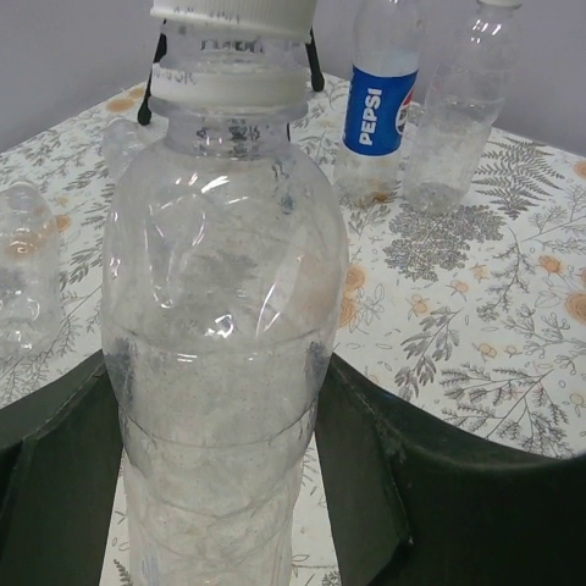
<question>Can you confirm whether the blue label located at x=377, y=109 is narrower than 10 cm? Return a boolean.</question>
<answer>true</answer>
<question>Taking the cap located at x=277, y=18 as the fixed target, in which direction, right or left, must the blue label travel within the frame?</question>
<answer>left</answer>
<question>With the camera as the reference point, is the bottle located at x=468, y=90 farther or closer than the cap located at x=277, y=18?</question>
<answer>farther</answer>
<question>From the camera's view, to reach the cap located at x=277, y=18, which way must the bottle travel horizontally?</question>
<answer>left</answer>
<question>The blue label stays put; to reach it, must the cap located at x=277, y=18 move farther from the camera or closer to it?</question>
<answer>farther</answer>
